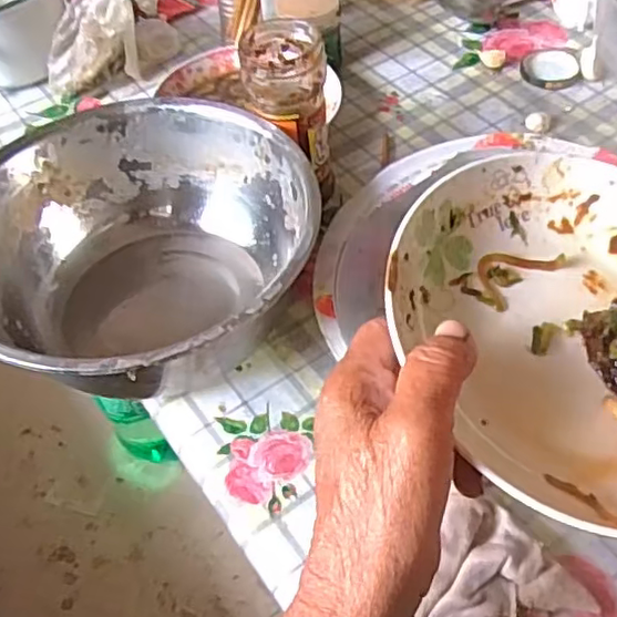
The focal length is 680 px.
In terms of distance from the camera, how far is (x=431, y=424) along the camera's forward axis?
0.22 m

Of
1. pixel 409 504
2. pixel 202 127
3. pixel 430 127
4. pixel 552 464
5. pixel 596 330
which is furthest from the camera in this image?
pixel 430 127

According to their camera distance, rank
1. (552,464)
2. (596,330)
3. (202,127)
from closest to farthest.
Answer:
(552,464) < (596,330) < (202,127)

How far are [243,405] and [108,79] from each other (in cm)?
42.9

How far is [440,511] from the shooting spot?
224 mm

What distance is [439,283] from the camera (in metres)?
0.30

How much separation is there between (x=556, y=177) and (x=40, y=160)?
386 mm

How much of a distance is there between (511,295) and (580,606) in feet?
0.62

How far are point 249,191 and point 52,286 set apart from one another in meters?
0.17

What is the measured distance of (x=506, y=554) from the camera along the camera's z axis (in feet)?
1.20

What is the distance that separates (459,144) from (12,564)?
0.72 meters

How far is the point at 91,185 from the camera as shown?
561 millimetres

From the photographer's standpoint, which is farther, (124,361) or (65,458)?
(65,458)

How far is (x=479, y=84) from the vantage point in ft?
2.28

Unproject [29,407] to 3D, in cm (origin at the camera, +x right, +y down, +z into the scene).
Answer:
(-40.0, 14.3, 100.3)

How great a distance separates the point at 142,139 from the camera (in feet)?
1.83

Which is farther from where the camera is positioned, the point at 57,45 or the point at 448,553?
the point at 57,45

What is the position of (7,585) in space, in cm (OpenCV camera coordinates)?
(-35.8, 33.1, 82.0)

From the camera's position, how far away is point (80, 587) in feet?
2.68

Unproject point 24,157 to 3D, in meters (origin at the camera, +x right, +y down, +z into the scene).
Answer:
(-0.207, -0.110, 0.523)

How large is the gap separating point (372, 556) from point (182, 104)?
414mm

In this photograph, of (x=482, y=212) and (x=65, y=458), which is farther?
(x=65, y=458)

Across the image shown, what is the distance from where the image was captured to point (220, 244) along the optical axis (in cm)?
58.2
